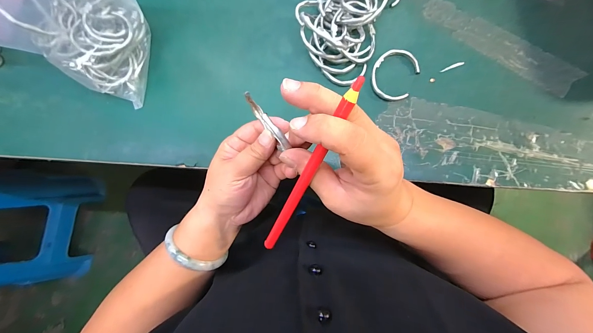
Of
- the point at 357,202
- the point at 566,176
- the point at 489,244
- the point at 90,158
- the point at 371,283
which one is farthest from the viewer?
the point at 90,158

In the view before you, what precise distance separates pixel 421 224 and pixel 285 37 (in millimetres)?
286

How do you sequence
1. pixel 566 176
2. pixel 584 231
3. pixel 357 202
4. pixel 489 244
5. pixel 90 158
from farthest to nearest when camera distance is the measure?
pixel 584 231, pixel 90 158, pixel 566 176, pixel 489 244, pixel 357 202

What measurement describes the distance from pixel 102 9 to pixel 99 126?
146 millimetres

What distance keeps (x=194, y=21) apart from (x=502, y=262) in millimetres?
461

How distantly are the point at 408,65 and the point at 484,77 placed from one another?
93 mm

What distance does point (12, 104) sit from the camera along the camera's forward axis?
0.36 meters

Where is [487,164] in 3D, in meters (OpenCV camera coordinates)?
(0.228, -0.002, 0.302)

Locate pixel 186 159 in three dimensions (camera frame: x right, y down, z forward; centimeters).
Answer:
(-14.4, -0.9, 33.1)

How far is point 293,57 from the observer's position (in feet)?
1.11

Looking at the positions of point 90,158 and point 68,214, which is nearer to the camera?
point 90,158

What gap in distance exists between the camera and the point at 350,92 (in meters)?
0.14

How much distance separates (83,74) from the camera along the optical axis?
330 mm

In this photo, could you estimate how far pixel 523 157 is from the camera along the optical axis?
298 millimetres

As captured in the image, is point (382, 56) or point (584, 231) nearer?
point (382, 56)

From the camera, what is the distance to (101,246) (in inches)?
43.27

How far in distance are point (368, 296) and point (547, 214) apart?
1154 mm

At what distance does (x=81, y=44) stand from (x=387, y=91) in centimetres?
37.6

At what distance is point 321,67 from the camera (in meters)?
0.33

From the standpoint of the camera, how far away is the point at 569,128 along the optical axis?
0.30 meters

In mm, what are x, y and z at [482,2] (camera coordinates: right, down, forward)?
(240, -211, 325)

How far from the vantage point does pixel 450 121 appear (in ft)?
1.02

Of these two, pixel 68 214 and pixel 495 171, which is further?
pixel 68 214
